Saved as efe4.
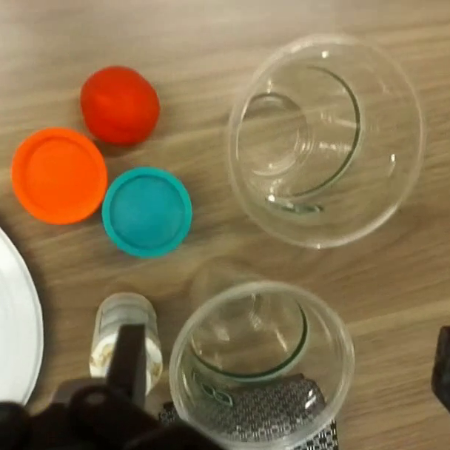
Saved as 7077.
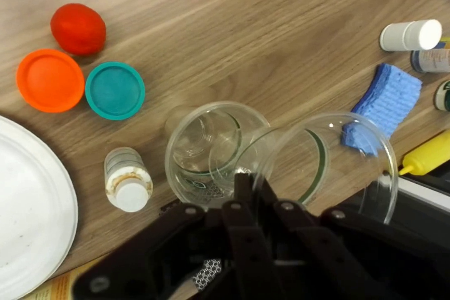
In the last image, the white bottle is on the left.
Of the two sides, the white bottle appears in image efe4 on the left.
